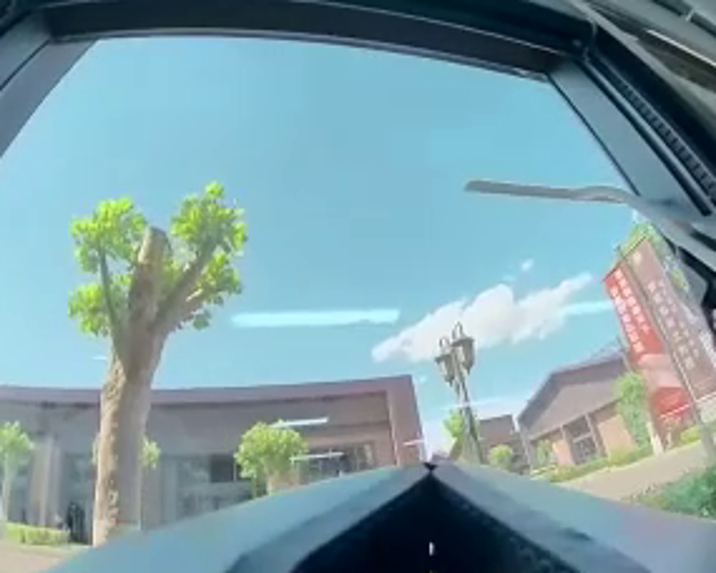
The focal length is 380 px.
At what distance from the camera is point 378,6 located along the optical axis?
386mm

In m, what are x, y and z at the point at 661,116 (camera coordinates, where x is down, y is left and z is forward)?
(-0.200, -0.342, 0.328)

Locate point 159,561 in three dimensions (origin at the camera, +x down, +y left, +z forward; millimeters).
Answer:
(51, 39, 61)

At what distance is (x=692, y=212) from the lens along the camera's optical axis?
291mm

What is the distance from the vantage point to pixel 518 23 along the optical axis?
416 millimetres

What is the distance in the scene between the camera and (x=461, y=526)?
8.5 cm

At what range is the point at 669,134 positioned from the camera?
0.317 meters

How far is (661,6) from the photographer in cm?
87.1

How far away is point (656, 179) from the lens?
0.331 metres

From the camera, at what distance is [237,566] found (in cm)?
6.0

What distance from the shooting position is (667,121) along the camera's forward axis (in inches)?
12.68

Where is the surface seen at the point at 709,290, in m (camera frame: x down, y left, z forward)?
(0.003, -0.219, 0.177)

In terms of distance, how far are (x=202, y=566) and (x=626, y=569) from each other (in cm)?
7.5
